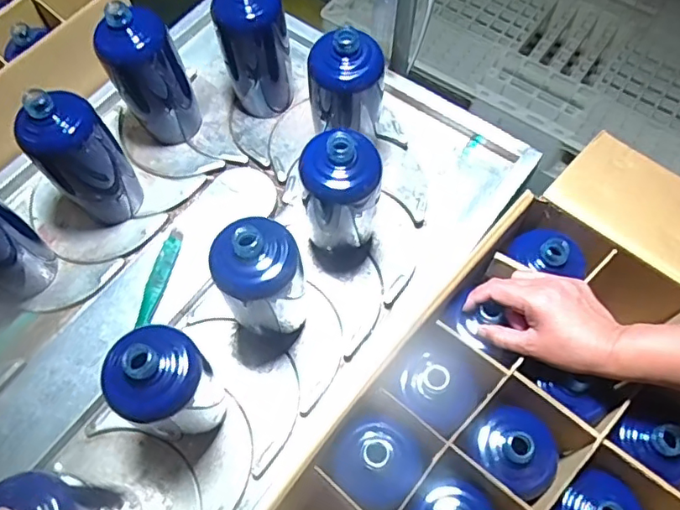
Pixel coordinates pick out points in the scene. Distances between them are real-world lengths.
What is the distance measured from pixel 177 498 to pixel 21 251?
1.040 ft

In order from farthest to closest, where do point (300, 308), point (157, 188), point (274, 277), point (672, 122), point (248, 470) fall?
point (672, 122) > point (157, 188) > point (300, 308) > point (248, 470) > point (274, 277)

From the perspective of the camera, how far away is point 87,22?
66.8 cm

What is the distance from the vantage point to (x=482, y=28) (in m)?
1.610

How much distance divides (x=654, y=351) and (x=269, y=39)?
52.5cm

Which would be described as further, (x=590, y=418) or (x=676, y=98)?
(x=676, y=98)

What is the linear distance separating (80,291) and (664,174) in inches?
27.49

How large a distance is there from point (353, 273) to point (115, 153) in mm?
305

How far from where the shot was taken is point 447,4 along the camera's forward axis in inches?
64.02

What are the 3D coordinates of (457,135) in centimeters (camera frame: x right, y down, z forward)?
(15.8, -16.1, 75.0)

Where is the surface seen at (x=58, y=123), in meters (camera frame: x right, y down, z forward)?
(-0.287, -0.134, 0.569)

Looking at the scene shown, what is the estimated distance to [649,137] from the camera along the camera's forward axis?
143.0 centimetres

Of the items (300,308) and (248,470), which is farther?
(300,308)

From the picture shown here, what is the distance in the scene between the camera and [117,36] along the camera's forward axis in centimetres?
60.6

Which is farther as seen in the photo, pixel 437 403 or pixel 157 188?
pixel 157 188

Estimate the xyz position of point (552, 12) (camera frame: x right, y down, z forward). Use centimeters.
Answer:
(62.3, -71.1, 163.5)

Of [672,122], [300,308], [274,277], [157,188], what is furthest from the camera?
[672,122]

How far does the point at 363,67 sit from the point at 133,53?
0.851 feet

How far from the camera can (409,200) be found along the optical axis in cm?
69.7

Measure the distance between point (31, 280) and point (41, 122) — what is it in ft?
0.631

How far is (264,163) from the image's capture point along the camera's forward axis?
2.377 feet

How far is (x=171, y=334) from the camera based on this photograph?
48.8 cm

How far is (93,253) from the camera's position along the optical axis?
67.7 centimetres
